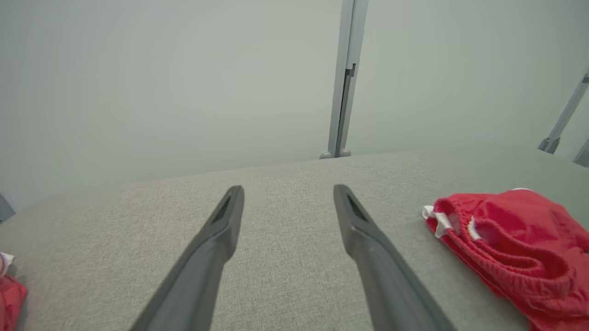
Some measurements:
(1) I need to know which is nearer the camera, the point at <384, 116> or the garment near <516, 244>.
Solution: the garment near <516, 244>
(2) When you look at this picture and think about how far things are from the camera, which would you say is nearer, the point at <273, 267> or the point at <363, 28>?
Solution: the point at <273, 267>
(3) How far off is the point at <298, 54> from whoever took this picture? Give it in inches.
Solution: about 22.7 inches
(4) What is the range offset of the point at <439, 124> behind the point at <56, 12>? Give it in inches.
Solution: about 14.9 inches
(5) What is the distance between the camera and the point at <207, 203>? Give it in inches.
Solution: about 12.2 inches
